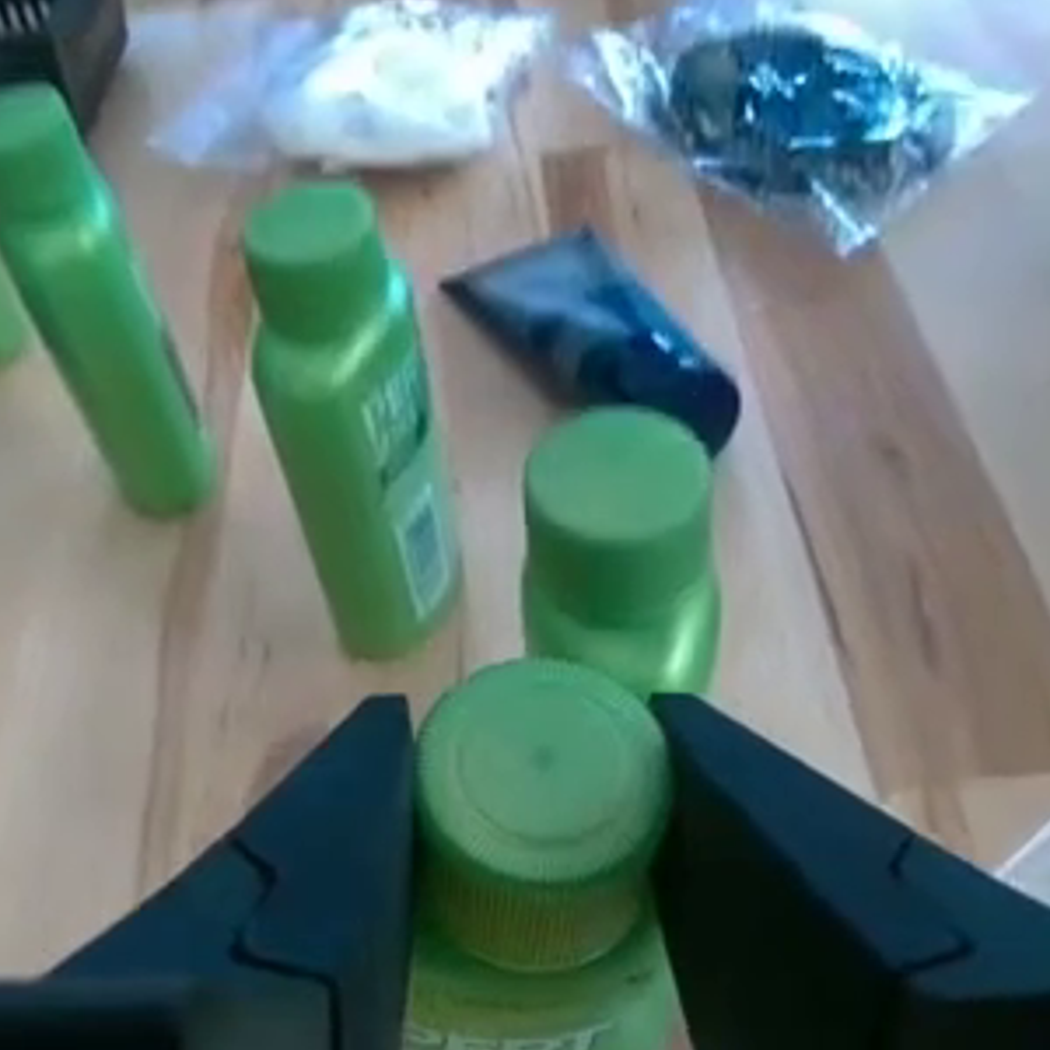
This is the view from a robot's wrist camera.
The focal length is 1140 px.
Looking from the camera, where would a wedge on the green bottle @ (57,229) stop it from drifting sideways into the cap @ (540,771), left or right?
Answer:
right
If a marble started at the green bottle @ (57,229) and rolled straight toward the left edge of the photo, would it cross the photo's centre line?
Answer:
no
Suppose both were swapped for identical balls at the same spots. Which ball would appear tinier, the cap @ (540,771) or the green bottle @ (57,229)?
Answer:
the green bottle
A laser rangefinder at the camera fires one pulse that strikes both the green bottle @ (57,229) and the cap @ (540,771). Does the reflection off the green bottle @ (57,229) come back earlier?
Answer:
no
